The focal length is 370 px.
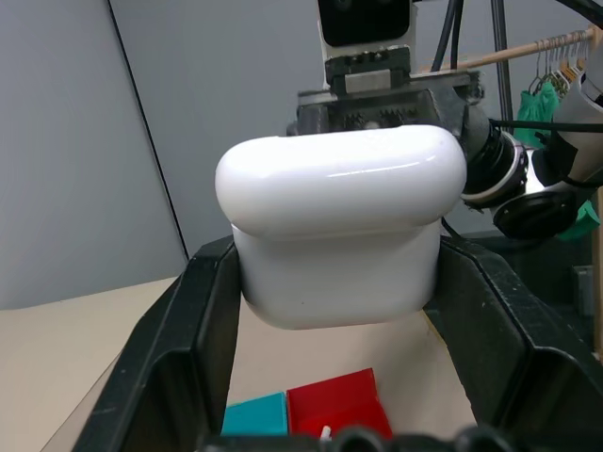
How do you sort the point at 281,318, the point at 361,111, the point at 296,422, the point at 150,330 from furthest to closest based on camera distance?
1. the point at 296,422
2. the point at 361,111
3. the point at 281,318
4. the point at 150,330

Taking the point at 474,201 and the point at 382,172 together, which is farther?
the point at 474,201

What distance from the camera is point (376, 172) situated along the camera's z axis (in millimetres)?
71

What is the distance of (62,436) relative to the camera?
34.4 centimetres

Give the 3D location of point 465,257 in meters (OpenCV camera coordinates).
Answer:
(0.035, 0.006, 0.079)

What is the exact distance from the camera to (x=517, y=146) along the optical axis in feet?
0.986

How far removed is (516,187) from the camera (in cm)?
30.2

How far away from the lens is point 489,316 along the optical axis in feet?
0.220

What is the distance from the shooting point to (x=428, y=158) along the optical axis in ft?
0.236

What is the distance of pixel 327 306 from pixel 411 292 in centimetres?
2.0

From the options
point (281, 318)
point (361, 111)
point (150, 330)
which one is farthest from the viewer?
point (361, 111)

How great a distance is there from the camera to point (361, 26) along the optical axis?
15.2 centimetres

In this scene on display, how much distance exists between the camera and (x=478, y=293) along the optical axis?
72mm

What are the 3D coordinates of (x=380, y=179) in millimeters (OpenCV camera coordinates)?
(15, -9, 71)

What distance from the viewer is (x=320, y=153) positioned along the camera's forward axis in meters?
0.072

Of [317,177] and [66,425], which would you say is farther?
[66,425]

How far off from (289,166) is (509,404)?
0.189ft

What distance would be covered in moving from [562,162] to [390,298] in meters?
0.280

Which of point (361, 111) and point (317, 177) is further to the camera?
point (361, 111)

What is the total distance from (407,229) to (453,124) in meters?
0.078

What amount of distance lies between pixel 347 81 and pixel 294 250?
9.7 centimetres

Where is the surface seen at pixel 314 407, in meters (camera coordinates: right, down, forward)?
(0.011, 0.142, 0.289)

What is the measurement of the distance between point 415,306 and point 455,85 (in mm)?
95
